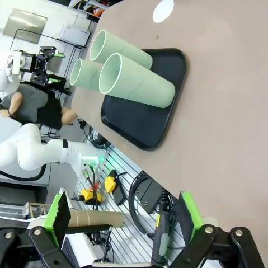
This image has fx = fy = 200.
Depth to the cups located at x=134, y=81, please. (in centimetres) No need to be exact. The cups located at x=134, y=81 sits about 37 cm away.
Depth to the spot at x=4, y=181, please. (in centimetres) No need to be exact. The spot at x=4, y=181 sits about 337 cm away.
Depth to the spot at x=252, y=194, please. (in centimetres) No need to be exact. The spot at x=252, y=194 sits about 28 cm away.
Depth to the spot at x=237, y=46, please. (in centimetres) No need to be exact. The spot at x=237, y=46 sits about 33 cm away.
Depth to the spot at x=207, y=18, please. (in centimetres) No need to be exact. The spot at x=207, y=18 sits about 41 cm away.
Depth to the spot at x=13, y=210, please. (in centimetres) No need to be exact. The spot at x=13, y=210 sits about 306 cm away.
